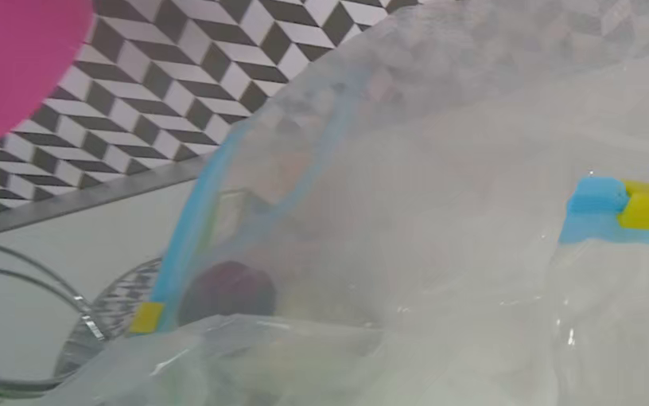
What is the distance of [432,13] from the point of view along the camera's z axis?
375 mm

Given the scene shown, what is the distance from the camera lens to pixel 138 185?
0.576 metres

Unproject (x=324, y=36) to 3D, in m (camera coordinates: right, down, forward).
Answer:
(0.003, -0.115, 0.423)

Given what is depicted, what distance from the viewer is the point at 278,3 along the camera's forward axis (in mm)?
406

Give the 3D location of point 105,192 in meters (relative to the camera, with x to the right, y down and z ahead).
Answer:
(-0.184, -0.009, 0.593)

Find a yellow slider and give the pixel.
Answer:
[645, 208]

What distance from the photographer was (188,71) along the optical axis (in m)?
0.472

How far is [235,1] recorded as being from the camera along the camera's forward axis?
410 millimetres

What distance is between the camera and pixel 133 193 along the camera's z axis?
1.883 ft

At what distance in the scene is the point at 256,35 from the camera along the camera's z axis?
0.434 m

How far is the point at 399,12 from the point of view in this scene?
386mm
